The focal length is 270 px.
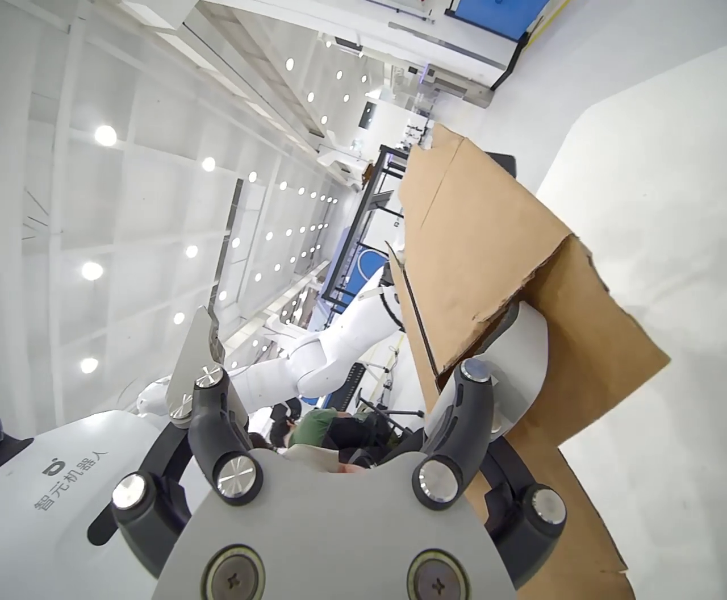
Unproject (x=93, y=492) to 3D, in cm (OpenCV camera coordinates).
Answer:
(-26.1, 20.0, 25.1)

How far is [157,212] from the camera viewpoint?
3.164 metres

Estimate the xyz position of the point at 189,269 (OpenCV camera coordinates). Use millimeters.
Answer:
(-2406, -339, 3961)

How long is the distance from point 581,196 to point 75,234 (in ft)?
11.902

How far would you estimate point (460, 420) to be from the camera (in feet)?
0.241

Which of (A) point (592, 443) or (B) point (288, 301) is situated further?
(B) point (288, 301)

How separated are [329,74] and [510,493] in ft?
20.638

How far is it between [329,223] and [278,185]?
1.498 m

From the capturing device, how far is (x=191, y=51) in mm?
2566

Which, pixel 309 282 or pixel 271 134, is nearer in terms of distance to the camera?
pixel 271 134

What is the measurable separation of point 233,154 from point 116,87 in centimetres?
170.0

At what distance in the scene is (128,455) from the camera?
30.1 centimetres

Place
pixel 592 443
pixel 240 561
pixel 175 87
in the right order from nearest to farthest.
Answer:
1. pixel 240 561
2. pixel 592 443
3. pixel 175 87

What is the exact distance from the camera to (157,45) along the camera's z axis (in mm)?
2390

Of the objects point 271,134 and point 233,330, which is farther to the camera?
point 233,330

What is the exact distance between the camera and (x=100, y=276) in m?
2.813

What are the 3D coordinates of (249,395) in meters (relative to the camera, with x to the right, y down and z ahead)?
(-0.199, 0.196, 0.517)

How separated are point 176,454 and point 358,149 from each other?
20.224 ft

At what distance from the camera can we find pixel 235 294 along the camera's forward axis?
198.66 inches

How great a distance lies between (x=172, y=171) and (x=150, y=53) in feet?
3.834

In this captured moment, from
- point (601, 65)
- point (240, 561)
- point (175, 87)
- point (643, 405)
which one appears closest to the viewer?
point (240, 561)

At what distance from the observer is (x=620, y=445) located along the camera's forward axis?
23.5 cm

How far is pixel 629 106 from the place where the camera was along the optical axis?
37.7 cm
